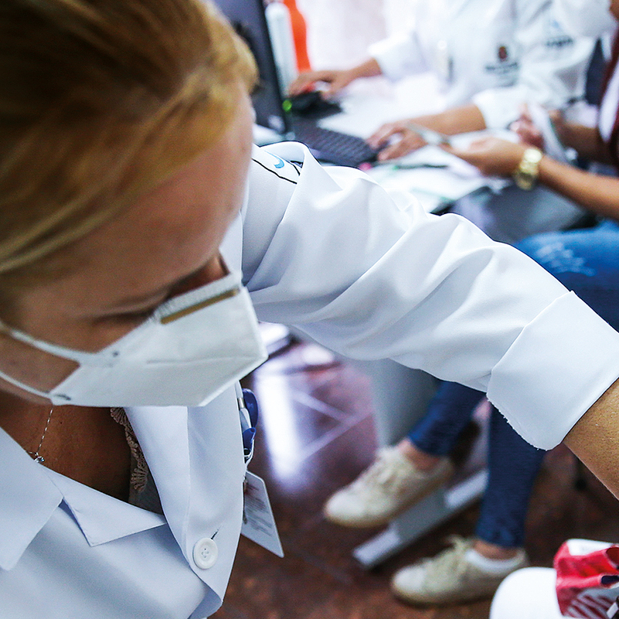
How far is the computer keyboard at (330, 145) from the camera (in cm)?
235.9
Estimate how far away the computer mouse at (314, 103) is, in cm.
271.5
